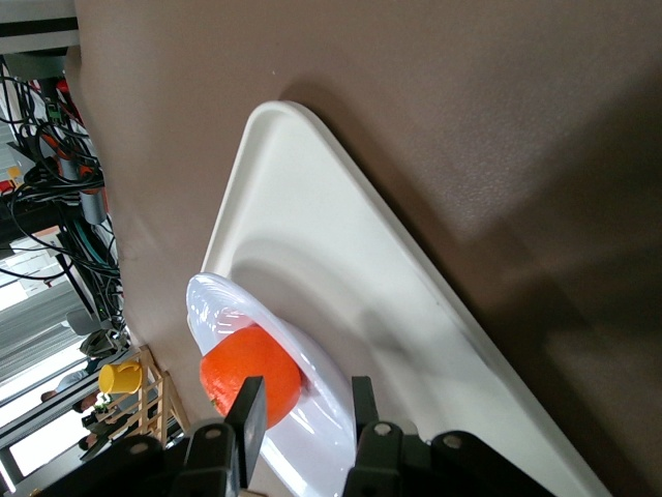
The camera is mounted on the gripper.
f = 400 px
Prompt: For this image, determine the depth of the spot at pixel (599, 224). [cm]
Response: around 11.0 centimeters

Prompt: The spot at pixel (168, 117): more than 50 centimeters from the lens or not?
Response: no

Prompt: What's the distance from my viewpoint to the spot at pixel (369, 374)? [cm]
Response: around 23.0 centimeters

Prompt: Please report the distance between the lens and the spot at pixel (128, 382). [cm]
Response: around 92.5 centimeters

